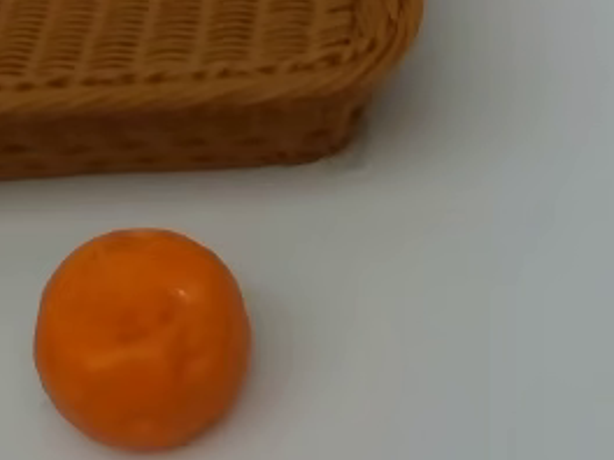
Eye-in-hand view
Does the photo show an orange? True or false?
True

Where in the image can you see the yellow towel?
Yellow towel not found

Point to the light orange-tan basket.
(56,8)

